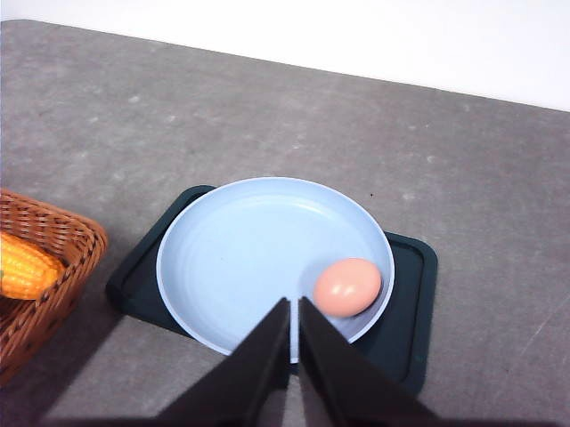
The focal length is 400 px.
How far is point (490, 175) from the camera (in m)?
0.485
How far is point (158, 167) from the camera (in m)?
0.476
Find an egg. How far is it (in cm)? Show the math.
Pixel: (347, 286)
Opposite edges: (331, 264), (363, 311)
Apparent size = sqrt((363 - 331)^2 + (311 - 264)^2) = 57 px
True size: about 4.4 cm
Depth = focal length * true size / apparent size = 400 * 4.4 / 57 = 30.9 cm
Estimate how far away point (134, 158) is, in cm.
48.6
